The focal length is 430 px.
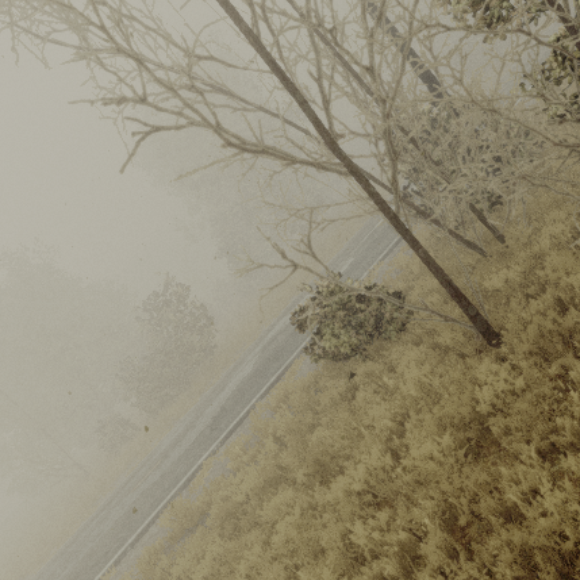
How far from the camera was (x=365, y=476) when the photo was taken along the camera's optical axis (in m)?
5.93

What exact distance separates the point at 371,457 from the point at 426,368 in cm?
171

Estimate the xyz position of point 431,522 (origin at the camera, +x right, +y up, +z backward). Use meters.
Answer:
(1.53, -2.52, -4.88)

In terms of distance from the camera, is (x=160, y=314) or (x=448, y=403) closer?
(x=448, y=403)

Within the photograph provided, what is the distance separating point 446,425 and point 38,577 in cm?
1695

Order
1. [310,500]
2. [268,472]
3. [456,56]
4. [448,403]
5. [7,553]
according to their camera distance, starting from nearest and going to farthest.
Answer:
1. [448,403]
2. [310,500]
3. [268,472]
4. [7,553]
5. [456,56]

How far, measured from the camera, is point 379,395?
25.1ft

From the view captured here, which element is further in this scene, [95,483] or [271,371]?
[95,483]

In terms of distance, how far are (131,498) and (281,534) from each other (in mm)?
9987

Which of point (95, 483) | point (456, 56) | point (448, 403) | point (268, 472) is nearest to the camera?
point (448, 403)

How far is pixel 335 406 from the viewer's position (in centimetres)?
854

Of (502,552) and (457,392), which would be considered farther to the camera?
(457,392)

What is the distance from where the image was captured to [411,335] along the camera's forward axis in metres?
8.53

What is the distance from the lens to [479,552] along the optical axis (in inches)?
172

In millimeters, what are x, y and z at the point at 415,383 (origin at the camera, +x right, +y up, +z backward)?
(1918, -1432, -6846)

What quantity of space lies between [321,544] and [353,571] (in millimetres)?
894

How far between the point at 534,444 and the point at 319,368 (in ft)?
23.0

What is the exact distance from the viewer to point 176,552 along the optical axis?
8875 millimetres

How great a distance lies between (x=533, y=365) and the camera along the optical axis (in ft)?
17.4

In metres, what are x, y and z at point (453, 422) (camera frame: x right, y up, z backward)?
(2.01, -1.63, -5.53)

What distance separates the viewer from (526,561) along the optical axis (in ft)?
13.4

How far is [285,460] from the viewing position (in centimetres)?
776

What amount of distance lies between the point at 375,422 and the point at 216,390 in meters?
11.4
